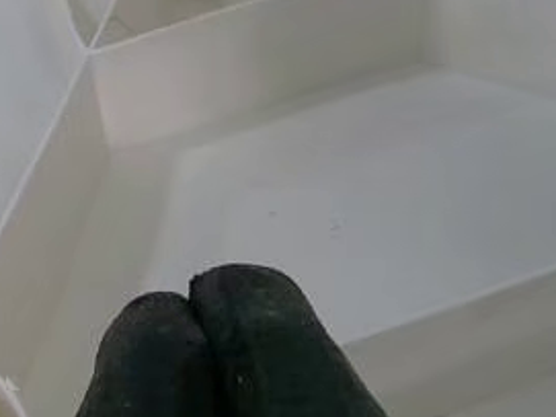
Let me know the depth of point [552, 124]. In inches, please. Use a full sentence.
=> The range from the camera to point [552, 124] is 9.0 inches.
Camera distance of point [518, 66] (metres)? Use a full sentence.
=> The distance between the lens and point [518, 66] is 0.240 metres.
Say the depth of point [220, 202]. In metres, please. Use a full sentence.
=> The z-distance from the camera to point [220, 202] is 0.210 metres.
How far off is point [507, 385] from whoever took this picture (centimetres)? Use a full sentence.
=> Point [507, 385] is at a depth of 15.6 centimetres.
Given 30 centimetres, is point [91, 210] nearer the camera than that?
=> yes
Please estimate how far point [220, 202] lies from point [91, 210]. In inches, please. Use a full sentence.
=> The direct distance between point [220, 202] and point [91, 210] works out to 1.3 inches.
